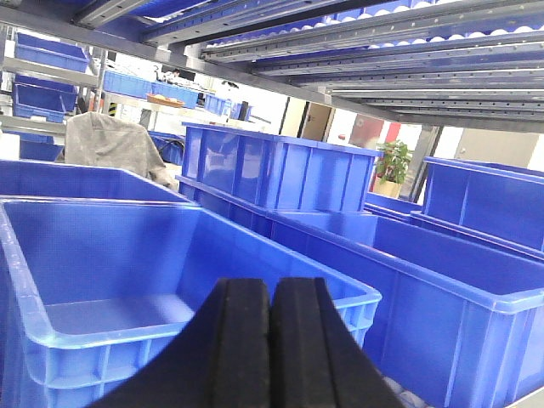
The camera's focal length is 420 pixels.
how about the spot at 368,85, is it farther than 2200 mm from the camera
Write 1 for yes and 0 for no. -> 0
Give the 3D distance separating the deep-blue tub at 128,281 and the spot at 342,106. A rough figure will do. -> Around 959 mm.
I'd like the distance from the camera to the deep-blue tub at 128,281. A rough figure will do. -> Around 674 mm.
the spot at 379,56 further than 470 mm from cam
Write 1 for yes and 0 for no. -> 1
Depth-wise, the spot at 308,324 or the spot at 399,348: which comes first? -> The spot at 308,324.
